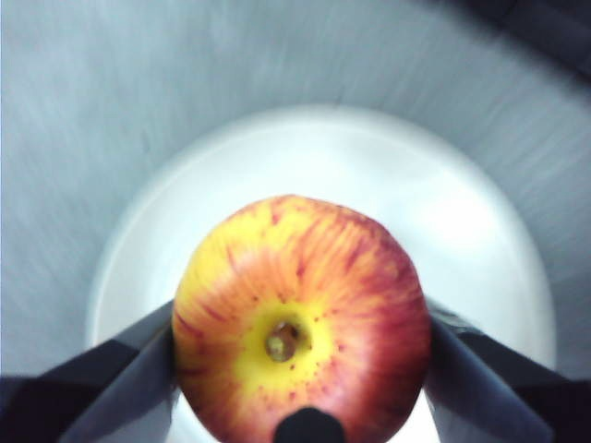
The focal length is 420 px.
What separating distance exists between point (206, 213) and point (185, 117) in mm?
67

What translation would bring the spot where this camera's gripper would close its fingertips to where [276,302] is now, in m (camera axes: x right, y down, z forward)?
(-0.006, -0.007, -0.036)

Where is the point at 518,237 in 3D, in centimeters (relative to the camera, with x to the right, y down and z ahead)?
(11.0, 0.9, 21.3)

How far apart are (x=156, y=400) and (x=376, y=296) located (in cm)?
5.9

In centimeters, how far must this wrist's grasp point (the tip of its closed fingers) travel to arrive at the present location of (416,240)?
10.2

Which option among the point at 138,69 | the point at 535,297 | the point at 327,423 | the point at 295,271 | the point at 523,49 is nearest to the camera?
the point at 327,423

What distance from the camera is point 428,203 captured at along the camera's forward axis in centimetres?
22.1

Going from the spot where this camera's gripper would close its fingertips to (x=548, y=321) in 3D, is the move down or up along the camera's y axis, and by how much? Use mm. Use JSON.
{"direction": "down", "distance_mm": 23}

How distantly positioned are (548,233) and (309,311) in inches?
6.62

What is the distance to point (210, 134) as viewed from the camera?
0.837 ft

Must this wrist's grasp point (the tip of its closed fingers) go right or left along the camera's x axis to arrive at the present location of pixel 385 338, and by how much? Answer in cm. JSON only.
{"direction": "right", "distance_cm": 1.9}

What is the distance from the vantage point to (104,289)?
233mm

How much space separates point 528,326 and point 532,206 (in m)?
0.061

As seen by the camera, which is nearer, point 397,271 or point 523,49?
point 397,271

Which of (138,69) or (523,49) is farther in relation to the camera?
(138,69)

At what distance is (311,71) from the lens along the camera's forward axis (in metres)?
0.260

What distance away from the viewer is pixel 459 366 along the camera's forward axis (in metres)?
0.101

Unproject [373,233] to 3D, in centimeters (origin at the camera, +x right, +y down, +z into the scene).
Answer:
(1.7, 0.3, 10.3)

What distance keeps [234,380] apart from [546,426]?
68mm

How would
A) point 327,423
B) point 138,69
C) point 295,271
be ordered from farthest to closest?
point 138,69 → point 295,271 → point 327,423

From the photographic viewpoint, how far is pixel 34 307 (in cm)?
23.6

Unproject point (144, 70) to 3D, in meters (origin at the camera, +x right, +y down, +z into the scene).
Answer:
(-0.105, -0.099, 0.277)

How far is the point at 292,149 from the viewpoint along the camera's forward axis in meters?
0.243

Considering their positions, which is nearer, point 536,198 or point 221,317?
point 221,317

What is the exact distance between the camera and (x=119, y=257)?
9.36 inches

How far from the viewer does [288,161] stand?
241mm

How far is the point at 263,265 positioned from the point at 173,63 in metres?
0.225
